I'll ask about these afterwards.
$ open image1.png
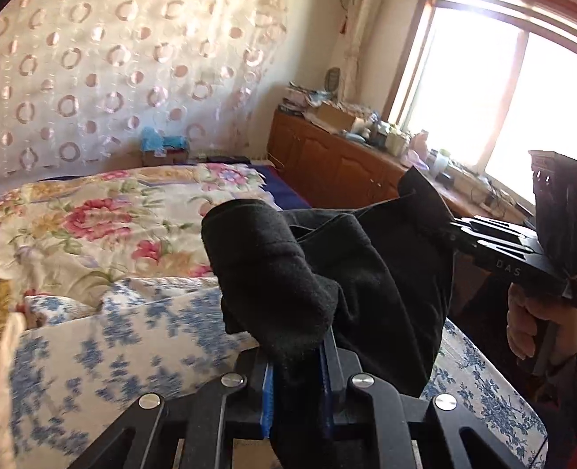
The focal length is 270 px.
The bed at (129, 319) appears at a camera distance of 22.4 centimetres.
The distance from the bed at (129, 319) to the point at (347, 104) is 189.2 centimetres.
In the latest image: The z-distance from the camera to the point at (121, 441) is 4.4 centimetres.
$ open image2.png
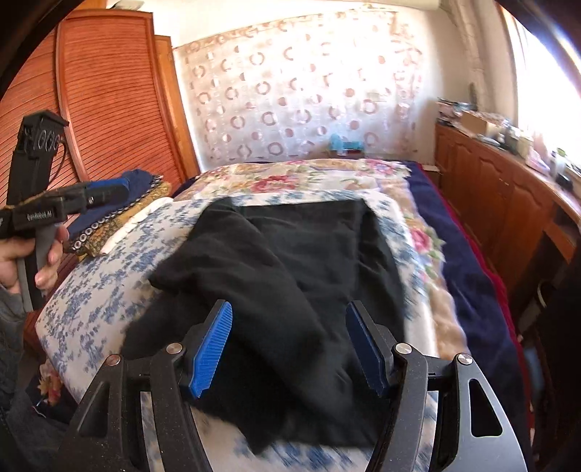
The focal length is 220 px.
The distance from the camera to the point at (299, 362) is 12.3 centimetres.
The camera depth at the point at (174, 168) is 125.9 centimetres.
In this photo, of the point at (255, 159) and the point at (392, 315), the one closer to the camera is the point at (392, 315).
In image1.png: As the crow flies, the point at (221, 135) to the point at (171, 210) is 113.7 centimetres.
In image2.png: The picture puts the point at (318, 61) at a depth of 145.5 centimetres.
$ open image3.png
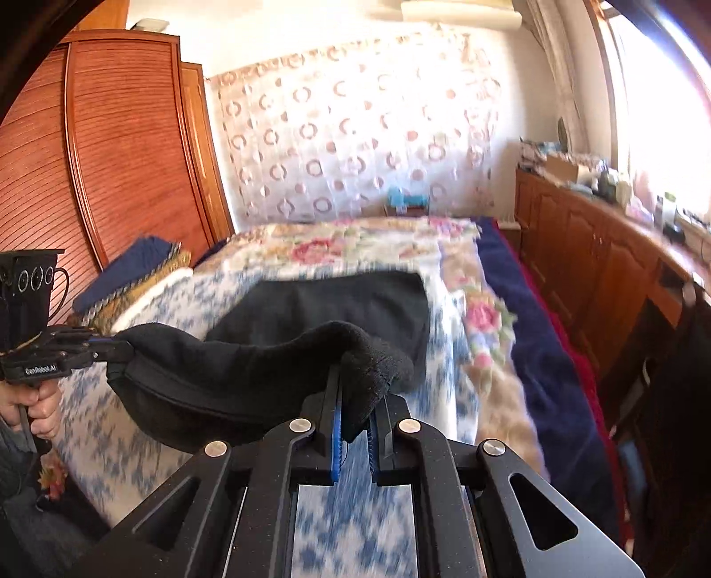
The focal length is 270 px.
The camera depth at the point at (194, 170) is 115.5 centimetres.
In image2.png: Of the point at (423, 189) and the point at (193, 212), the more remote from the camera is the point at (423, 189).
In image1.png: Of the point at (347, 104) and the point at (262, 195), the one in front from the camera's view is the point at (262, 195).
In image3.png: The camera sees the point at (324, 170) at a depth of 189.1 centimetres.
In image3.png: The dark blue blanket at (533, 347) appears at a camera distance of 52.8 centimetres.
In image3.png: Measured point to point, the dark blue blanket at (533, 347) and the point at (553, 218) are 114.3 centimetres apart.
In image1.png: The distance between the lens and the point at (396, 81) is 155.8 centimetres.
